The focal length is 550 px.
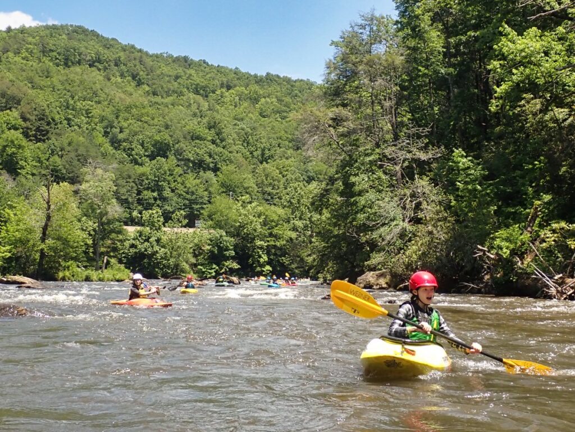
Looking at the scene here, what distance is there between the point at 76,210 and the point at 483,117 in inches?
1212

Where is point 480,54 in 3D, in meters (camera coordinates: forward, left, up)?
(23.16, -8.13, 6.78)

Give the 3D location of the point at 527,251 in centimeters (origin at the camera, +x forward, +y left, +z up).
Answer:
(1631, -713, -106)

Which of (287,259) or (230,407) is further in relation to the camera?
(287,259)

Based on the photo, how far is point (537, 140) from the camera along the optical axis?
17.2 m

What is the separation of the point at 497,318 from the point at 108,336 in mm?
7202

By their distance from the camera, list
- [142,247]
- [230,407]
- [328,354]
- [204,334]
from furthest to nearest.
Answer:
[142,247] > [204,334] > [328,354] > [230,407]

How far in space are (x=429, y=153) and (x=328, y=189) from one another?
6.18 metres

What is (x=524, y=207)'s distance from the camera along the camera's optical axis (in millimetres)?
18344

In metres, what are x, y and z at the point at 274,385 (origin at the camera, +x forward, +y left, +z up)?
(5.30, 0.12, -1.63)

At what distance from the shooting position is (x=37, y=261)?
3628 centimetres

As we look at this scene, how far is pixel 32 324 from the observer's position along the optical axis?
30.8 ft

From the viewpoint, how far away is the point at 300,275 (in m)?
50.8

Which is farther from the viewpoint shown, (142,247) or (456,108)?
(142,247)

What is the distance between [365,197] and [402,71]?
6.58m

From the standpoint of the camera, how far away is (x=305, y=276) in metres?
50.3

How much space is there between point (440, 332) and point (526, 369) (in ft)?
3.12

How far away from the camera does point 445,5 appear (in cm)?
2375

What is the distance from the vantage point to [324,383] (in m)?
5.42

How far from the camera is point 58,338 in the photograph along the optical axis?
7.92 metres

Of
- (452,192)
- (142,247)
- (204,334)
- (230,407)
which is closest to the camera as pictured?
(230,407)

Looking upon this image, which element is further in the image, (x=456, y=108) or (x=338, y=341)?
(x=456, y=108)

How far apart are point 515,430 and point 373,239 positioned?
20.0 meters
